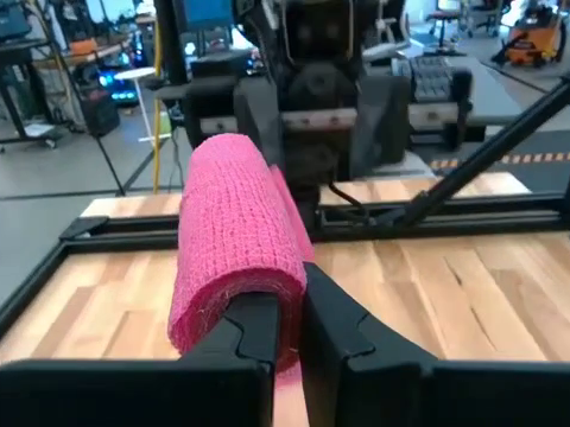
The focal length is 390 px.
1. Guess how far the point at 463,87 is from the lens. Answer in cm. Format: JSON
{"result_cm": 24.7}
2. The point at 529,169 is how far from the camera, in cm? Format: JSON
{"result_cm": 237.0}
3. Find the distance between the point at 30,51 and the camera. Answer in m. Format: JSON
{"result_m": 3.498}
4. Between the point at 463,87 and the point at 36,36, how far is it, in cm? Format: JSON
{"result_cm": 462.3}
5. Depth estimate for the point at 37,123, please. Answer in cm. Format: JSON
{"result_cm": 402.2}
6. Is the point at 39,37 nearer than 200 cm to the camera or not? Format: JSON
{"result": false}
